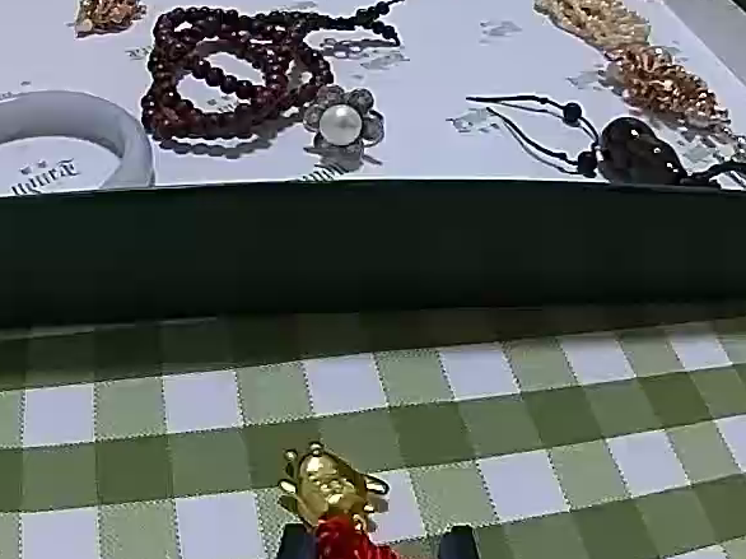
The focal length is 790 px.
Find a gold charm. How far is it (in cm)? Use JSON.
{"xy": [318, 488], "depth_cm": 13.6}
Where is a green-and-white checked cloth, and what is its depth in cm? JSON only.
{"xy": [694, 499], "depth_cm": 14.9}
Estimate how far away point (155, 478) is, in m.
0.138
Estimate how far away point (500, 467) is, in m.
0.149
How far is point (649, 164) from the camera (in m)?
0.205
